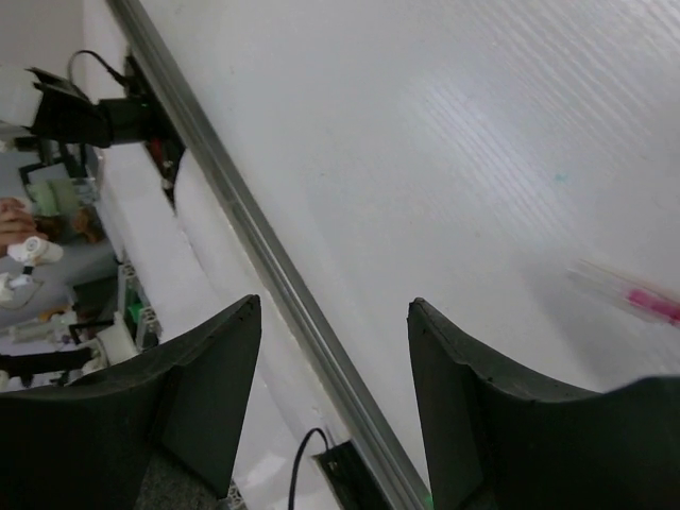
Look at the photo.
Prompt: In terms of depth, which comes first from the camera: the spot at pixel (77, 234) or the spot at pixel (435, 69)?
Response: The spot at pixel (435, 69)

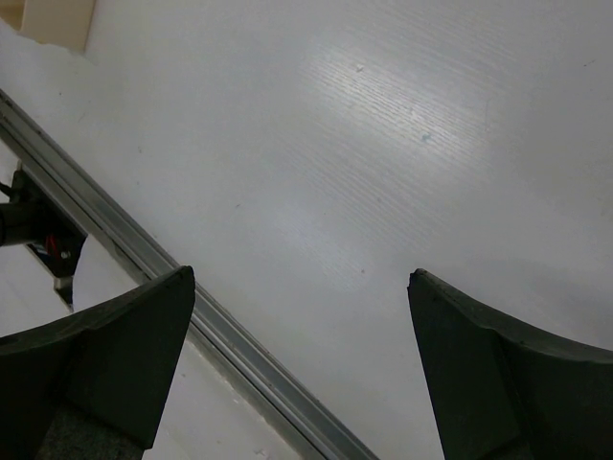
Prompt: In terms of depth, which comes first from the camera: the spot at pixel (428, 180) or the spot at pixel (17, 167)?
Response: The spot at pixel (428, 180)

